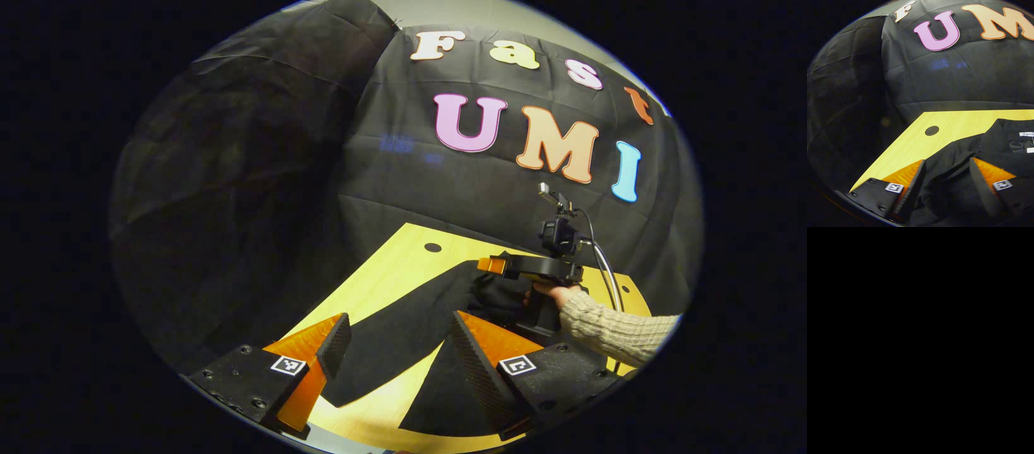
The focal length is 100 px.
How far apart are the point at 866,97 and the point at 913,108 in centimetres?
49.5

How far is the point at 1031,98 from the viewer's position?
0.847 ft

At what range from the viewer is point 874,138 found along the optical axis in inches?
35.59

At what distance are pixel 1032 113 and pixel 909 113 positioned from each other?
0.802 metres

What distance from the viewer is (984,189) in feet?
0.161

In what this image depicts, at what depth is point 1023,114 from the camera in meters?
0.221

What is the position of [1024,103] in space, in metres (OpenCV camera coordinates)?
(0.463, -0.073, 0.296)

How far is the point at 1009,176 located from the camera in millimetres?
50

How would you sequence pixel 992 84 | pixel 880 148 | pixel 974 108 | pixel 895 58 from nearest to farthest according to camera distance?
pixel 992 84, pixel 974 108, pixel 895 58, pixel 880 148

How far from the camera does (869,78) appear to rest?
0.818 meters

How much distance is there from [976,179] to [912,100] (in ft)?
2.344

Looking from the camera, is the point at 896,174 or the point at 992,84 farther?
the point at 992,84

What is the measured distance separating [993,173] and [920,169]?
0.078m

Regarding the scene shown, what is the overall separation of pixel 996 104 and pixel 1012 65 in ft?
0.779

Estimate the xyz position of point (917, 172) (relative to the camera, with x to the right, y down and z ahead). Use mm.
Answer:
(-7, 69, 94)

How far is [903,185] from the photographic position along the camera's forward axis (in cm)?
6.6

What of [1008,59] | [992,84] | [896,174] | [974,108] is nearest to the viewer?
[896,174]

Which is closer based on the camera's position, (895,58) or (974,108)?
(974,108)

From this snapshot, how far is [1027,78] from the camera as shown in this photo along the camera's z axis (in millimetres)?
238

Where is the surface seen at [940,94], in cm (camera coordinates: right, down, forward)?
(11.3, -12.8, 58.9)

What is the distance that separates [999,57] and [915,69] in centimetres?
47.3

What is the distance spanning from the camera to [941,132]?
0.304 m

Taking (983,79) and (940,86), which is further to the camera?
(940,86)
